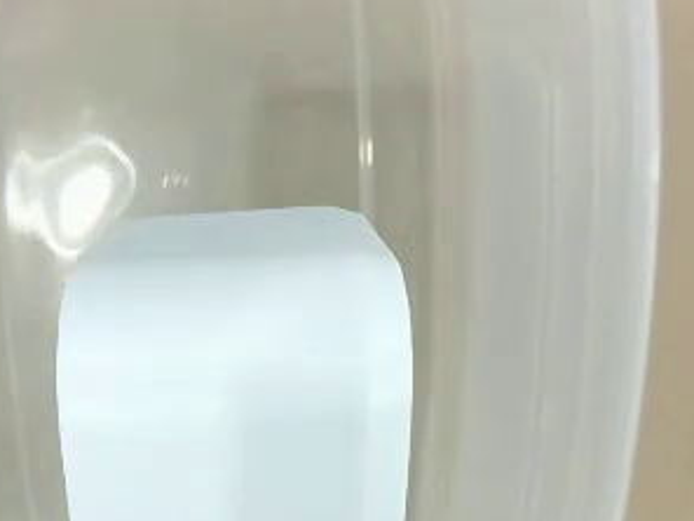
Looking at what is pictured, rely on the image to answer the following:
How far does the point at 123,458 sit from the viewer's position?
10.2 centimetres

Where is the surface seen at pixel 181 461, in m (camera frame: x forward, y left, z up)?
(0.103, 0.020, -0.025)

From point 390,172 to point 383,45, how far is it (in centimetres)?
3.9

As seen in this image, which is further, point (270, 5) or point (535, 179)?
point (270, 5)

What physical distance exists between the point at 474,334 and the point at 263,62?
108mm

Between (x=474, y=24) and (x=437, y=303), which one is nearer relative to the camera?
(x=474, y=24)

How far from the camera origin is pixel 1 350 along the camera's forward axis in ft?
0.887

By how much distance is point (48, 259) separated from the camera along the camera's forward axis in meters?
0.265

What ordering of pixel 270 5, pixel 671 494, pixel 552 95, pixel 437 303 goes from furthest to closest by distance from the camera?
pixel 671 494, pixel 437 303, pixel 270 5, pixel 552 95

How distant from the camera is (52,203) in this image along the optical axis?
0.261 meters

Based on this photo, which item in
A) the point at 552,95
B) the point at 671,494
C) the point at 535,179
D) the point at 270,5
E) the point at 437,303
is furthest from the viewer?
the point at 671,494

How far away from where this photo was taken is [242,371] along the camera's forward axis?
0.102m

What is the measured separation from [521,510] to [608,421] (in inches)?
3.02

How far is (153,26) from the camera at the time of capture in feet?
0.825

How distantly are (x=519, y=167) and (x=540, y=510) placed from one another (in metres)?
0.095

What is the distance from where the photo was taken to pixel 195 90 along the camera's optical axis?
25.6cm

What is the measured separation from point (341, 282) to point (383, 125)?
165 mm

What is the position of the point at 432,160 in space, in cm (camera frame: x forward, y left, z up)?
(26.7, -2.7, 3.1)

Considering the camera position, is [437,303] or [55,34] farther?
[437,303]

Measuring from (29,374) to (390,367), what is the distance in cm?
20.3

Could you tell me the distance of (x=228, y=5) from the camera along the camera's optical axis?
252 mm

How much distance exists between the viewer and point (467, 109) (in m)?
0.261

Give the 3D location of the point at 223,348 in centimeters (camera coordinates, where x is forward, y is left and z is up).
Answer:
(10.1, 1.5, -1.1)
